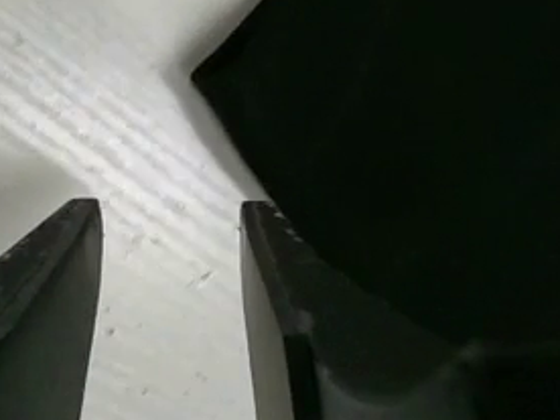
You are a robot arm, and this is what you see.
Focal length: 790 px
distance camera pixel (307, 333)
Answer:
Approx. 8.6 cm.
distance camera pixel (145, 339)
Answer:
Approx. 19.6 cm.
distance camera pixel (354, 303)
Answer:
Approx. 9.7 cm.
